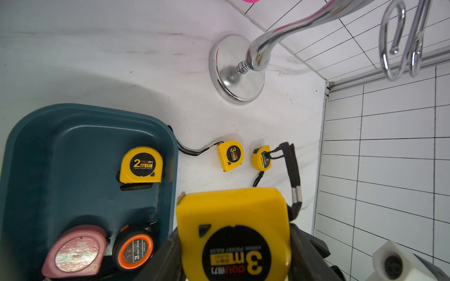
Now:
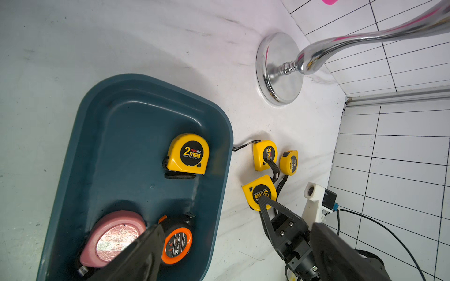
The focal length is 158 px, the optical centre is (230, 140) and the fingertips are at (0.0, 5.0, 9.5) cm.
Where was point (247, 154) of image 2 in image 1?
[213, 156]
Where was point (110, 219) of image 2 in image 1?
[67, 234]
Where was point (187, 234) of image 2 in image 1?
[146, 239]
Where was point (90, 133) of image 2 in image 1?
[34, 161]
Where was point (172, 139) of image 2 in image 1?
[124, 154]
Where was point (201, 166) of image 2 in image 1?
[155, 175]
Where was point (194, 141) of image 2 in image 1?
[144, 153]
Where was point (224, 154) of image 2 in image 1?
[173, 161]
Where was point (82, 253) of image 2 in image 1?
[43, 266]
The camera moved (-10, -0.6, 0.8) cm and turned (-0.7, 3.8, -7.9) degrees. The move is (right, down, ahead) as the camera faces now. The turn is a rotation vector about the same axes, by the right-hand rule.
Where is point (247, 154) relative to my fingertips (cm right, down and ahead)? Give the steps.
Match in image 1: (213, 156)
Lens distortion: small
With the camera's turn undone = (213, 156) rotated by (0.7, -3.8, 7.9) degrees = (200, 151)
Shift in x = 200 - 247 = -47 px
Pixels from centre = 200 - 230 = -30 px
Depth = (focal length × move right - pixels from centre × move ahead) / shift = (158 × (-10) - (-30) × 0.8) / (-47) = (-1580 - (-24)) / (-47) = -1556 / (-47) = 33.1 cm
Right of the camera ≈ 3.5 cm
Down from the camera ≈ 2.7 cm
Offset = (right, down, depth) - fingertips = (3.5, 2.7, 33.1) - (0.0, 5.0, 9.5) = (3.5, -2.3, 23.6) cm
Between the fingers? no
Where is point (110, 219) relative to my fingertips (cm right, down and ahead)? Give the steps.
Match in image 1: (67, 234)
Lens distortion: small
With the camera's turn undone = (67, 234) rotated by (0.7, -3.8, 7.9) degrees = (32, 213)
Shift in x = 32 - 110 = -78 px
Pixels from centre = 32 - 230 = -198 px
Depth = (focal length × move right - pixels from centre × move ahead) / shift = (158 × (-10) - (-198) × 0.8) / (-78) = (-1580 - (-158.4)) / (-78) = -1421.6 / (-78) = 18.2 cm
Right of the camera ≈ -13.9 cm
Down from the camera ≈ 8.6 cm
Offset = (right, down, depth) - fingertips = (-13.9, 8.6, 18.2) - (0.0, 5.0, 9.5) = (-13.9, 3.6, 8.7) cm
Between the fingers? no
